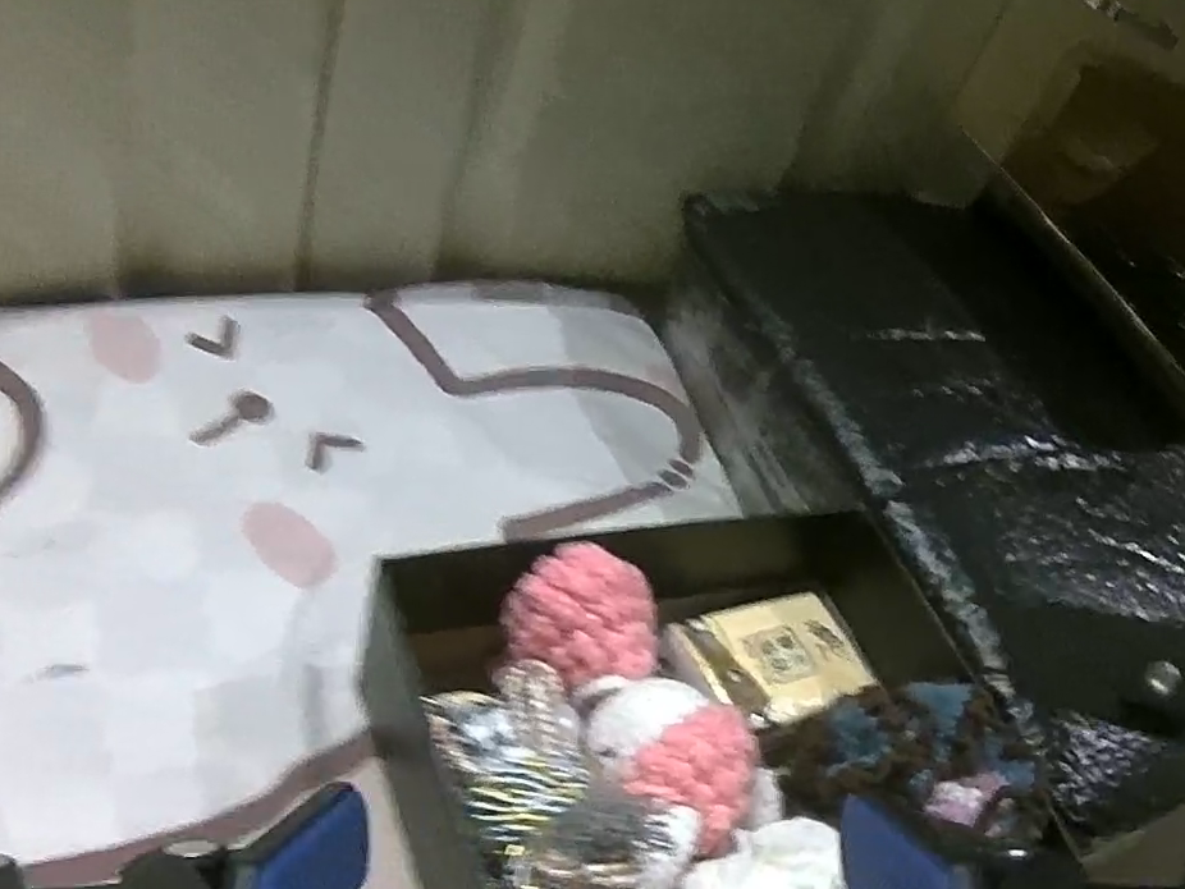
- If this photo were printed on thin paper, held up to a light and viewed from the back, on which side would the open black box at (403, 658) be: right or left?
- Right.
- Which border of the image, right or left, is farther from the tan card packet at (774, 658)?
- Left.
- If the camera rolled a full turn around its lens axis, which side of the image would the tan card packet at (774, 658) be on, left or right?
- Right.
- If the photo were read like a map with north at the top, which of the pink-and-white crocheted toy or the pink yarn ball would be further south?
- The pink-and-white crocheted toy.
